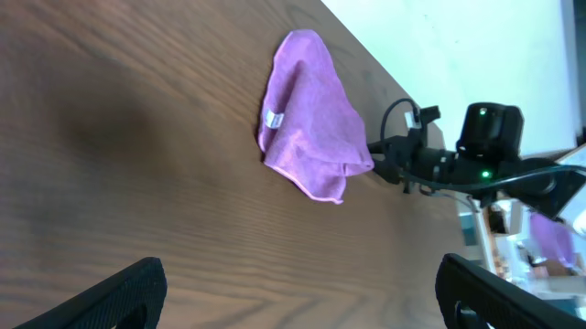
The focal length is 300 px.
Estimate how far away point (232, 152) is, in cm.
31.4
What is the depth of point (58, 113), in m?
0.205
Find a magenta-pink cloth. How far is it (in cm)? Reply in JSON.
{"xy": [312, 135], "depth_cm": 36.5}
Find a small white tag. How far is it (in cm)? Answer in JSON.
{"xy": [273, 119], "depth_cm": 36.4}
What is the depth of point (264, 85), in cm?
37.9
